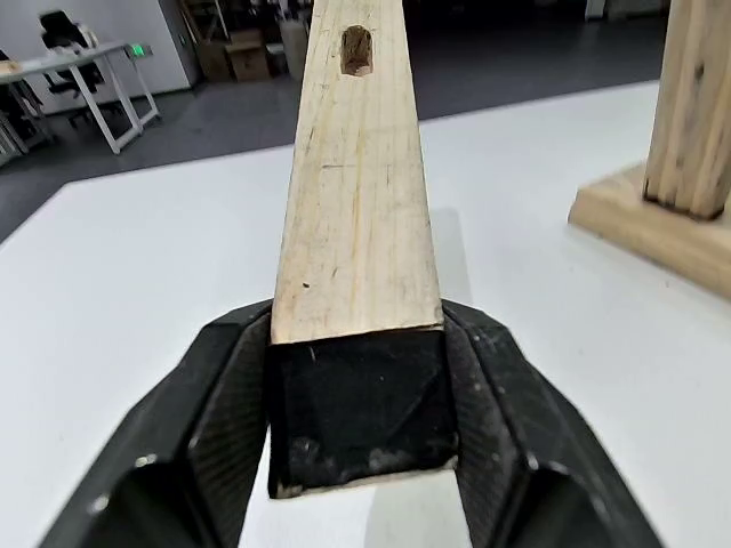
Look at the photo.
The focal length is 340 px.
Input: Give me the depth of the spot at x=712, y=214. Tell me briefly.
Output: Estimated at 192mm.
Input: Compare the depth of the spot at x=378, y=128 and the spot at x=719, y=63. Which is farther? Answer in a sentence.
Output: That's the spot at x=719, y=63.
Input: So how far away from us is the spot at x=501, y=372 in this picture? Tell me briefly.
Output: Approximately 61mm.
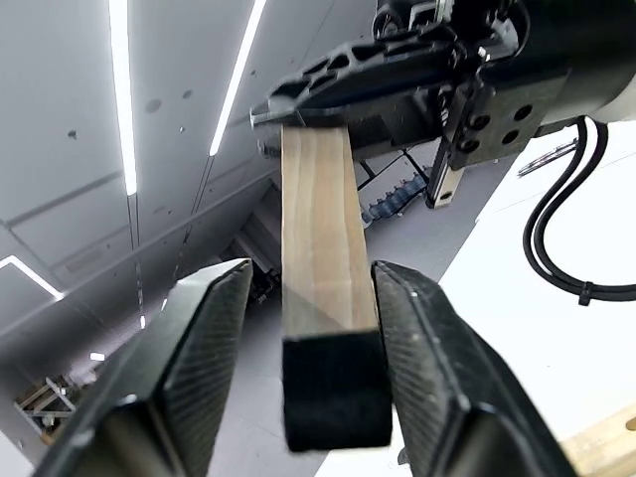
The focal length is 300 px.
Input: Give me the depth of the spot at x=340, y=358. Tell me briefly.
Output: Estimated at 85mm.
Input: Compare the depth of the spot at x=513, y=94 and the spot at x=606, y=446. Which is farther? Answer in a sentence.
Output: That's the spot at x=606, y=446.
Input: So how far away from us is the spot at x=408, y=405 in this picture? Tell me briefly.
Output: Approximately 69mm.
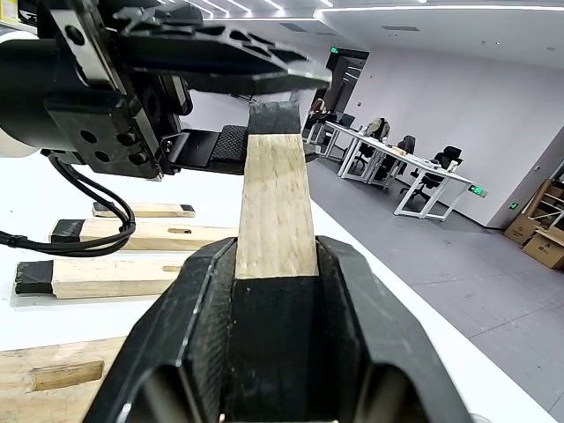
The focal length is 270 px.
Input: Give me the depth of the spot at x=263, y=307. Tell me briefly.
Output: Estimated at 78mm.
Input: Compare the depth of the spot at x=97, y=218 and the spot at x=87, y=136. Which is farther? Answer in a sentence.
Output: That's the spot at x=97, y=218.
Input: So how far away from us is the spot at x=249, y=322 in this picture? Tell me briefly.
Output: Approximately 76mm.
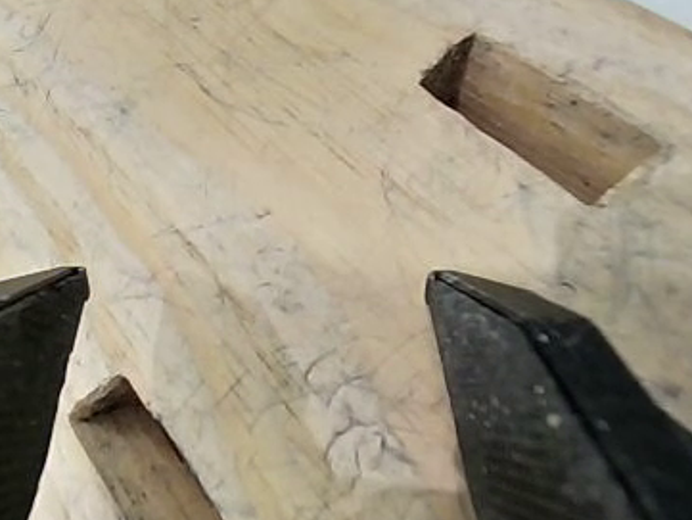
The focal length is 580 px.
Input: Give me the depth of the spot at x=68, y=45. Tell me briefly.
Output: Estimated at 136mm.
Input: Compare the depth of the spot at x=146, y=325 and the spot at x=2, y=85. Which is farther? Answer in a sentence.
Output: That's the spot at x=2, y=85.
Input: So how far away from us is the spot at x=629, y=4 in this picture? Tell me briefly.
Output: Approximately 108mm.
